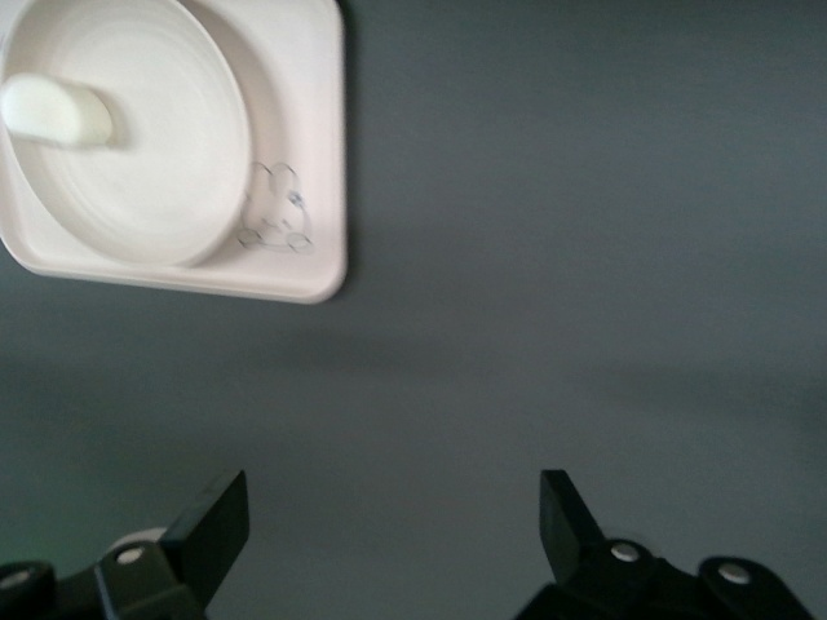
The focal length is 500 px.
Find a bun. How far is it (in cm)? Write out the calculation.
Position in the image: (58, 109)
Opposite edges: (50, 145), (65, 83)
Size in the image = sqrt((65 - 50)^2 + (145 - 83)^2) = 64 px
True size: about 4.6 cm
Depth = focal length * true size / size in the image = 500 * 4.6 / 64 = 35.9 cm
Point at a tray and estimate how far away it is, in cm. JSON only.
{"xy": [312, 247], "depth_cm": 37.8}
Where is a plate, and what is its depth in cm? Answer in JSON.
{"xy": [157, 181], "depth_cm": 38.6}
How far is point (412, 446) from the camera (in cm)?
42.2
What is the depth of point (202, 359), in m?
0.435
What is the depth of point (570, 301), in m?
0.356
